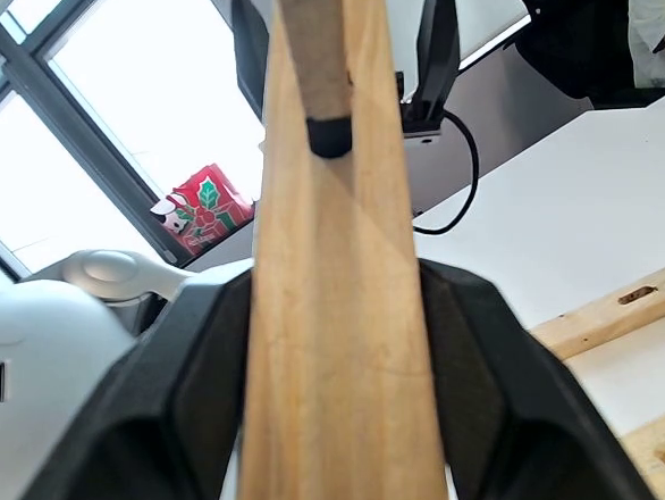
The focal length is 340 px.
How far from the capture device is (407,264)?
3.34 inches

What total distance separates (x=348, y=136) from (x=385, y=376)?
62 mm

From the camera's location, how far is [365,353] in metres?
0.078

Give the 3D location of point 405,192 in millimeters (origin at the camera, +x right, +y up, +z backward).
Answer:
(20, 15, -93)

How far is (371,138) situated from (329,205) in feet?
0.077

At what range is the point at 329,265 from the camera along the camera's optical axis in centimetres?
8.7

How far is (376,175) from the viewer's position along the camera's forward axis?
3.74 inches

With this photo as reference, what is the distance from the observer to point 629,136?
636 millimetres

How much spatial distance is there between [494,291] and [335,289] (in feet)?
0.115

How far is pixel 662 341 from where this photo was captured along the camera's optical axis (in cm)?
28.5

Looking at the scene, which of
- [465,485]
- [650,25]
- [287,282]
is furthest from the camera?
[650,25]

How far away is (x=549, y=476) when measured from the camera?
5.2 cm

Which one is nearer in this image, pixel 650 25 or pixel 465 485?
pixel 465 485

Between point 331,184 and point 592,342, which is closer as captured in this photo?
point 331,184

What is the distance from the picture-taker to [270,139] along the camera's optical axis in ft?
0.338

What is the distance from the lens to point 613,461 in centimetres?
4.5

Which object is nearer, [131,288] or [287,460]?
[287,460]

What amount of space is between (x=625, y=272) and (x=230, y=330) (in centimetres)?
45.3

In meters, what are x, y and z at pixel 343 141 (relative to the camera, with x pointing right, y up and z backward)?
(0.003, 0.030, -0.095)

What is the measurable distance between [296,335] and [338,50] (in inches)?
2.47

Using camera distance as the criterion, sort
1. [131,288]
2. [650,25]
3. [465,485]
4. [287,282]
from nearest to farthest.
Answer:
[465,485]
[287,282]
[131,288]
[650,25]

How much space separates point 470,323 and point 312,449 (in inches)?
1.63

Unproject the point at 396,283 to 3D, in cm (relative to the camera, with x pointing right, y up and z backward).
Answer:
(1.5, -0.8, -8.3)
